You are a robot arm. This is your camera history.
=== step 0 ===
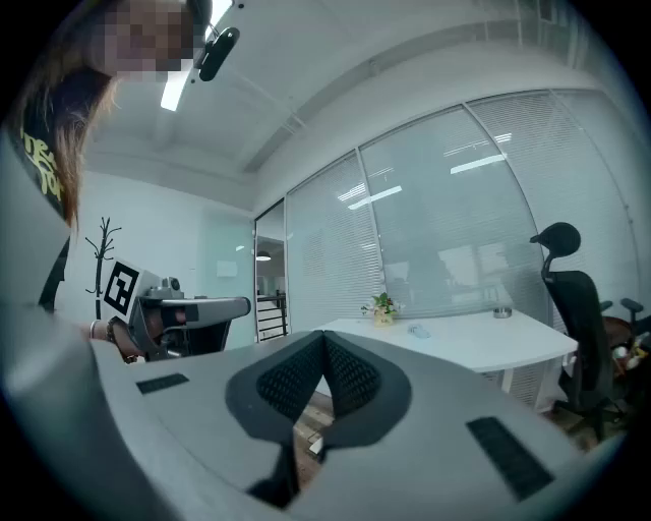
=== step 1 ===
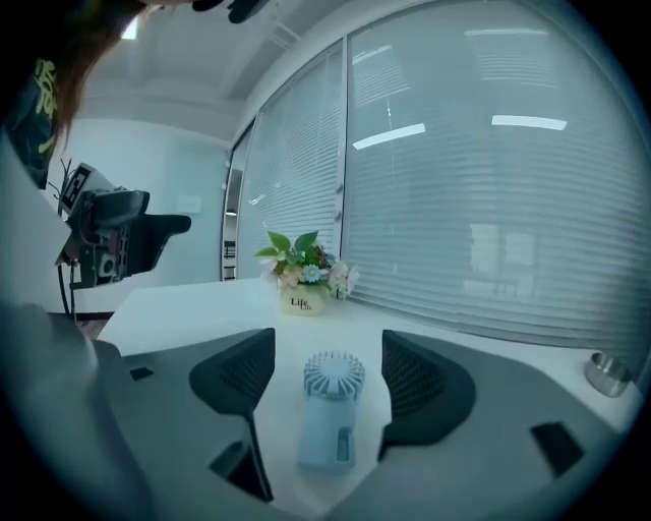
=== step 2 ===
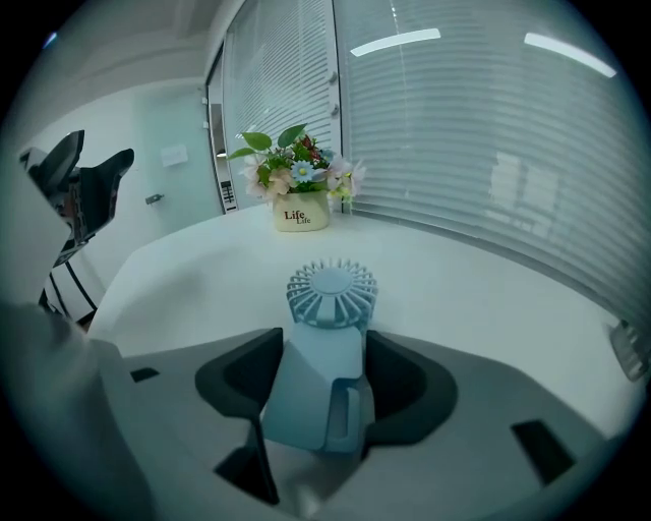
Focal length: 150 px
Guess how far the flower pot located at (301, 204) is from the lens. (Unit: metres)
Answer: 0.28
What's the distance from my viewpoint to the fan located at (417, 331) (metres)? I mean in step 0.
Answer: 0.64
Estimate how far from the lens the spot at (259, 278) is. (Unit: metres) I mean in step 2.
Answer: 0.19
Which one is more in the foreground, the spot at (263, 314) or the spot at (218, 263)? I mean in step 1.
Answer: spot at (263, 314)
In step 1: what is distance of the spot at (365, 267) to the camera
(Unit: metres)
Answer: 0.46
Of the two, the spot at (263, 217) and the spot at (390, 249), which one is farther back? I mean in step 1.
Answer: spot at (263, 217)
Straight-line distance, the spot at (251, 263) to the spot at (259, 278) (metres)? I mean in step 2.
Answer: 0.05
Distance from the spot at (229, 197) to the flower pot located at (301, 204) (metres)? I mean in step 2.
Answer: 2.05
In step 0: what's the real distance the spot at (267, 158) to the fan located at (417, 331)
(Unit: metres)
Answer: 3.20
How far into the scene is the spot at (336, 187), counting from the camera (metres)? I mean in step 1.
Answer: 0.50
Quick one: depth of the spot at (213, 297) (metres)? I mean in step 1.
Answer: 0.40
